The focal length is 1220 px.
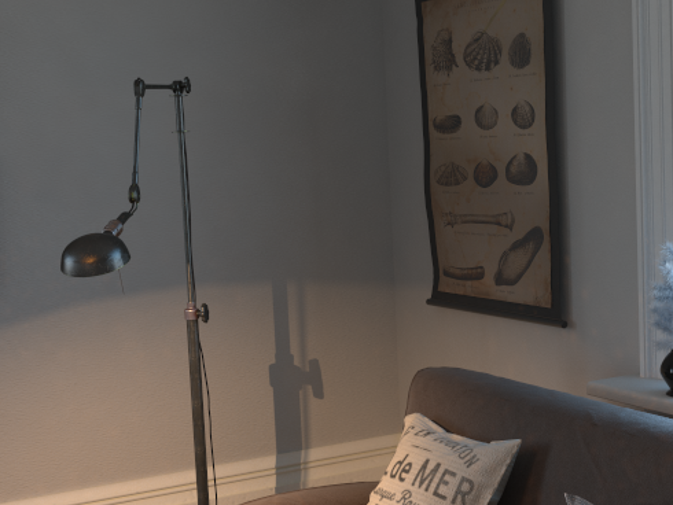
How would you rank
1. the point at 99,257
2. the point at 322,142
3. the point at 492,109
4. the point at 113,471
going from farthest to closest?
1. the point at 322,142
2. the point at 113,471
3. the point at 492,109
4. the point at 99,257

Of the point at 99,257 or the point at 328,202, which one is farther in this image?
the point at 328,202

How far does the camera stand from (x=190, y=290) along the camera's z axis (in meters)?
3.36

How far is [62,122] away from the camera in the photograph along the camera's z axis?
398 centimetres

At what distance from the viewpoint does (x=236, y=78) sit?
13.9ft

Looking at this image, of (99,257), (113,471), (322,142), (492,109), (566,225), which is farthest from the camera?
(322,142)

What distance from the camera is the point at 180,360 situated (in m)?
4.19

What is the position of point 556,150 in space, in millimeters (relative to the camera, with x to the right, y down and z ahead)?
(655, -305, 3586)

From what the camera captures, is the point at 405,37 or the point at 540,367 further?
the point at 405,37

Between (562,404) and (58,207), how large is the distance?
1.93 meters

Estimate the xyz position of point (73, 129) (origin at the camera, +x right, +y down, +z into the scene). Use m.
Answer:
(-0.83, -0.39, 4.00)

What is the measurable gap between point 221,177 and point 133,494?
1106 mm

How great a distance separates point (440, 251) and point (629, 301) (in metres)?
0.97

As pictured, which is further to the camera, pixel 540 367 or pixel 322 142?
pixel 322 142

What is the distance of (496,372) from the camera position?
397cm

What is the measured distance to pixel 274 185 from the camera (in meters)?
4.31

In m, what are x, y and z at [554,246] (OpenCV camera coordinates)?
(0.65, -0.02, 3.58)

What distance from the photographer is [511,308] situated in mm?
3802

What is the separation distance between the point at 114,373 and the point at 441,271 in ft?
3.76

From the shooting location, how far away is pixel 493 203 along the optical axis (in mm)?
3842

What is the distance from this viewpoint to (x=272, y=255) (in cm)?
433

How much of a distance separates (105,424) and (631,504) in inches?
84.7

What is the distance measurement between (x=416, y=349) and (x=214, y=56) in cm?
126
